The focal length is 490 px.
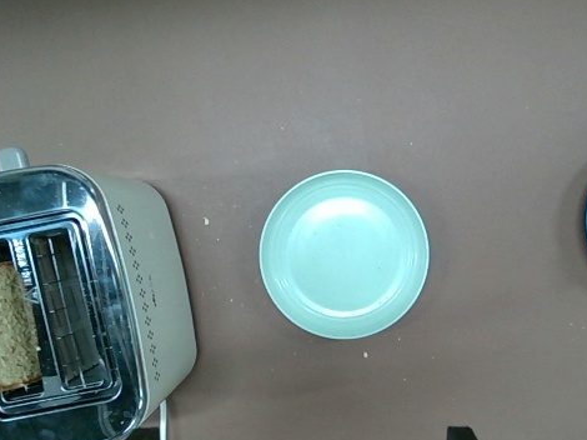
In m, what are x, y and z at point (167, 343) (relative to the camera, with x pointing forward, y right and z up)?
(0.490, -0.125, -0.124)

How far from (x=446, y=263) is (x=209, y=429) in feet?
1.181

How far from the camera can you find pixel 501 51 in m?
0.568

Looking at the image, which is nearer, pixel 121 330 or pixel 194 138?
pixel 121 330

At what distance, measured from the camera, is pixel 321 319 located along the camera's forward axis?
57.4 centimetres

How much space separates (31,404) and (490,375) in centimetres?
49.2

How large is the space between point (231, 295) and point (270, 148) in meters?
0.184

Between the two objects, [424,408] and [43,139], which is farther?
[43,139]

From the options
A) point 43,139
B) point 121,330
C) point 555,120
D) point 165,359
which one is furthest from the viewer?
point 43,139

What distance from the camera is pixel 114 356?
421 millimetres

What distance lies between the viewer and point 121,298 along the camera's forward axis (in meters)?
0.424

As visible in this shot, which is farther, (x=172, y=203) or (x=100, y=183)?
(x=172, y=203)

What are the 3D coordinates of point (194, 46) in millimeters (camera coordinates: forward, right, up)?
(598, -116, 204)

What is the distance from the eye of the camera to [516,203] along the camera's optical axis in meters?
0.567

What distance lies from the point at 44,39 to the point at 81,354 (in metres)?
0.393

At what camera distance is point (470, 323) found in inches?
22.49

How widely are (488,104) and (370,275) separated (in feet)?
0.817

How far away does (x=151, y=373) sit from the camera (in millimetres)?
441

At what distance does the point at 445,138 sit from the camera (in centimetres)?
57.4

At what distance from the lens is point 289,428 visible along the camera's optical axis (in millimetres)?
590

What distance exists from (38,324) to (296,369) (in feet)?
0.954

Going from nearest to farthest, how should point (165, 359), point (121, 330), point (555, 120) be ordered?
1. point (121, 330)
2. point (165, 359)
3. point (555, 120)

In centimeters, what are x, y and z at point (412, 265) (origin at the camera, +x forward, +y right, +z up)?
(56.2, 14.1, -5.4)
